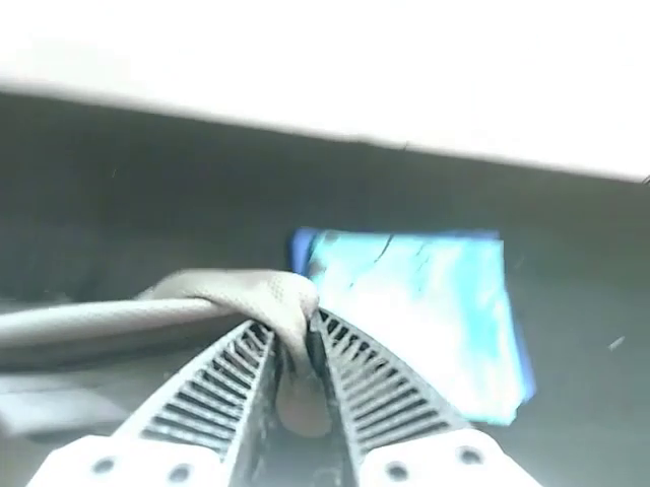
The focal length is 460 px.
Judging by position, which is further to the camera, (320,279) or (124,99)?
(124,99)

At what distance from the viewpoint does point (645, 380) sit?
0.407 m

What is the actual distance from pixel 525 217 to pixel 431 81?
175 millimetres

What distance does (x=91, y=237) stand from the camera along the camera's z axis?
411 mm

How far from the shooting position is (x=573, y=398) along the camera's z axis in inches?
15.34

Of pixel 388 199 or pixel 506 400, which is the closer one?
pixel 506 400

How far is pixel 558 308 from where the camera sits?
0.435 metres

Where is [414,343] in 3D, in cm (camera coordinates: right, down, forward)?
(7.6, 8.6, 37.0)

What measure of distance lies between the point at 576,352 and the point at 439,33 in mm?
316

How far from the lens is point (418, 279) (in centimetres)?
40.4

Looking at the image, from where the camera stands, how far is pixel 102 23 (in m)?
0.444

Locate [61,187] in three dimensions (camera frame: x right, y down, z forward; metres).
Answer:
(-0.242, -0.046, 0.434)

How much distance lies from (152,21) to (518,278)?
42.7cm

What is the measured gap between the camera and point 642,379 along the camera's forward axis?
1.335 ft

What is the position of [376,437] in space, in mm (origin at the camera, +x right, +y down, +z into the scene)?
(10, 37, 85)

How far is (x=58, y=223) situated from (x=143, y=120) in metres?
0.146

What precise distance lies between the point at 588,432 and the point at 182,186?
1.373 ft

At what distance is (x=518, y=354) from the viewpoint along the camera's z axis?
1.318ft

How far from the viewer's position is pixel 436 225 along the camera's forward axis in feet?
1.547

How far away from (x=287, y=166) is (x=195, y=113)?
0.403ft

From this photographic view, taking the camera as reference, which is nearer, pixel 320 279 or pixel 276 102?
pixel 320 279
